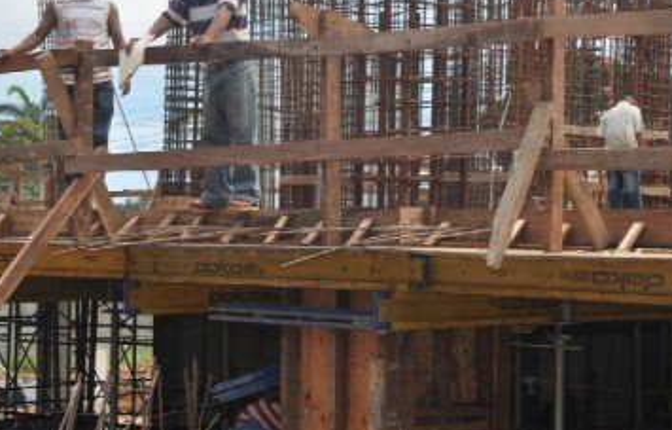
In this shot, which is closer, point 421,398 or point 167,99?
point 421,398

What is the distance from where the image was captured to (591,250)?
22.9 ft

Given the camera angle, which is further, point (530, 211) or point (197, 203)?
point (197, 203)

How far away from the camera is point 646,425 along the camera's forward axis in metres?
12.6

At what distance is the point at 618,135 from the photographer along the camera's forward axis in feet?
40.3

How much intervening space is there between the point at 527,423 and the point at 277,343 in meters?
2.78

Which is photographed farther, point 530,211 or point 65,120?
point 65,120

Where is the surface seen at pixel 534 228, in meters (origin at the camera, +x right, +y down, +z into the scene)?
(0.99, 0.07, 7.38)

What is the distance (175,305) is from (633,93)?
7.11 metres

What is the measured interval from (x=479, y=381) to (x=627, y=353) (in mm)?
5899

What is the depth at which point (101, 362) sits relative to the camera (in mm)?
34622

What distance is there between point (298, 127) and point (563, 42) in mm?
10033

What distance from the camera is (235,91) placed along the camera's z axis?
9.32m

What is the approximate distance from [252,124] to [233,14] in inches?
28.7

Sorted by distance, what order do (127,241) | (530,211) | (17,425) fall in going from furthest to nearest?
(17,425) > (127,241) > (530,211)

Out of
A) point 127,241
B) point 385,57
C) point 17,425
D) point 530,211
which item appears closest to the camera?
point 530,211

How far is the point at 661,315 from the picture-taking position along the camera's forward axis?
28.3 feet

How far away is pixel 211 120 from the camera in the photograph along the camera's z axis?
9514 millimetres

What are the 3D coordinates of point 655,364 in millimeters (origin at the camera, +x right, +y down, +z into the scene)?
(3076, 1439, 14126)

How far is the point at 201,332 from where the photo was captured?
1616 centimetres

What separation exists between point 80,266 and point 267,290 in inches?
49.0

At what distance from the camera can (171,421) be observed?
15587mm

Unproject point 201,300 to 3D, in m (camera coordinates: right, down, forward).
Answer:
(-0.87, 0.55, 9.62)
